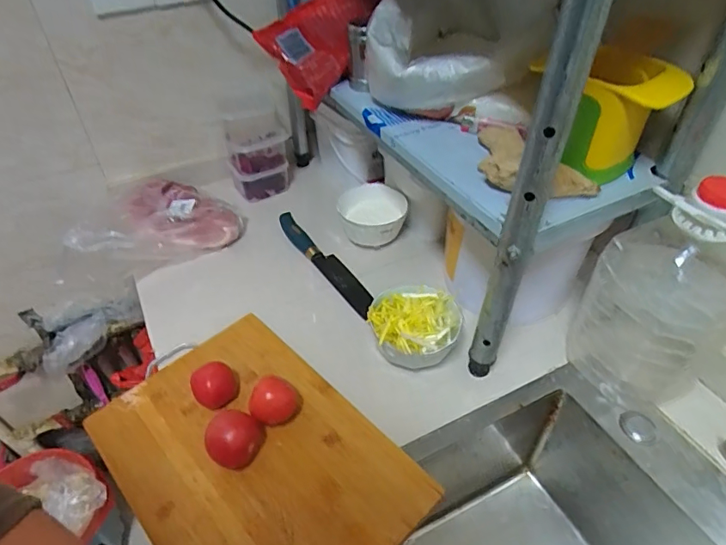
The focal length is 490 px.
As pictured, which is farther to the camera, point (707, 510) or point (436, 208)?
point (436, 208)

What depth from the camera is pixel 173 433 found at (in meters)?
0.55

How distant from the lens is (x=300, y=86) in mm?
725

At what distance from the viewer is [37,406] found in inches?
42.42

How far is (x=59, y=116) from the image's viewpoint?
79.2 centimetres

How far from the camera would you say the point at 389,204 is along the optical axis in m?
0.82

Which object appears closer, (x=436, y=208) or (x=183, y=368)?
(x=183, y=368)

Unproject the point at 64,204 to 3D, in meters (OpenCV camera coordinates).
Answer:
(-0.533, -0.122, 0.849)

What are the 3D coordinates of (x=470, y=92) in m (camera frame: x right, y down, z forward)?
(0.127, -0.215, 0.596)

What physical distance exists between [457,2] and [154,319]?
67.7 centimetres

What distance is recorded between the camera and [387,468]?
0.52 metres

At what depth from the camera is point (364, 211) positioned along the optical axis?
814 millimetres

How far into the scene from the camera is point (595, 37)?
34.2cm

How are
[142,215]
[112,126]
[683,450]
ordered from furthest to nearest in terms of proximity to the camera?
[112,126], [142,215], [683,450]

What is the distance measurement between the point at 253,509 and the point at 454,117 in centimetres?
50.2

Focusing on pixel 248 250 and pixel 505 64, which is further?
pixel 248 250

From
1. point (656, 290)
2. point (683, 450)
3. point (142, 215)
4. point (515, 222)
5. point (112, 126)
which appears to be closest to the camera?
point (515, 222)

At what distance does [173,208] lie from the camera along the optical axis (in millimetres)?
769

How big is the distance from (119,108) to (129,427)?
1.757 feet

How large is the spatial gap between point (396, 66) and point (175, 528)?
21.40 inches

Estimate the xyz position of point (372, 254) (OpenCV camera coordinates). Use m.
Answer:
(0.014, -0.029, 0.811)

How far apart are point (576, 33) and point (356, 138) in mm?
530

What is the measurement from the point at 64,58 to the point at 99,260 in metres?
0.32
